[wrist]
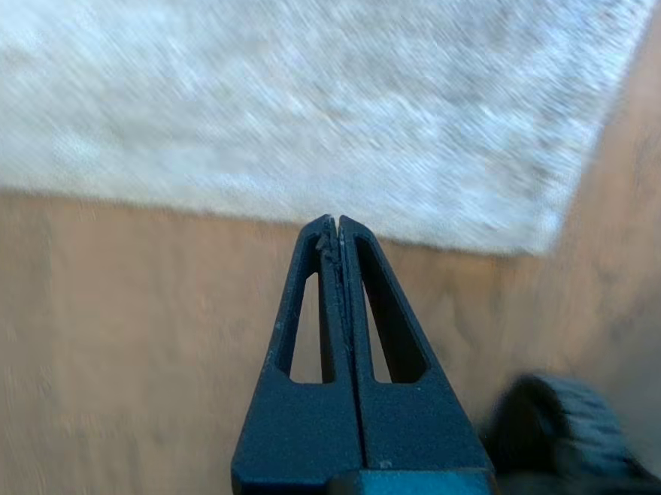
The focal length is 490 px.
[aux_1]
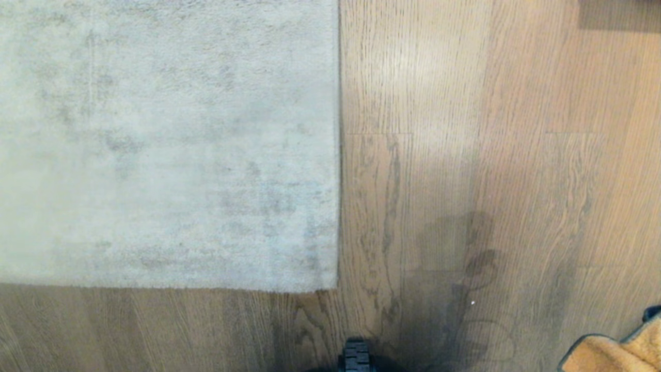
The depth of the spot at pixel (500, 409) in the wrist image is 0.58 m.
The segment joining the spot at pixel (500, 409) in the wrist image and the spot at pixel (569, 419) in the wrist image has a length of 0.11 m.
